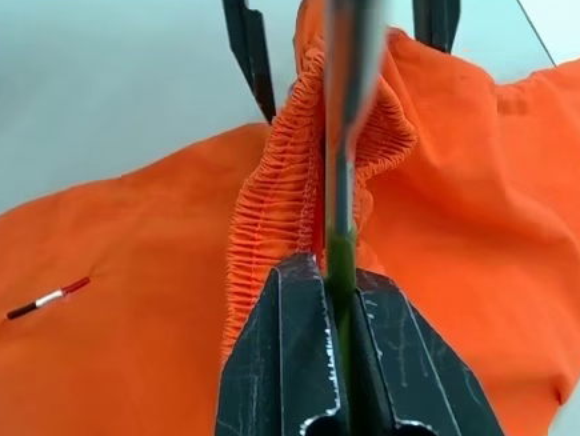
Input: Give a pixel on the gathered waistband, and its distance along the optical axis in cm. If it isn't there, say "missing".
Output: (312, 151), 12.0 centimetres
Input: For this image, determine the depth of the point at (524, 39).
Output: 33.6 centimetres
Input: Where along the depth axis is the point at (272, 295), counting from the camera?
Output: 7.6 centimetres
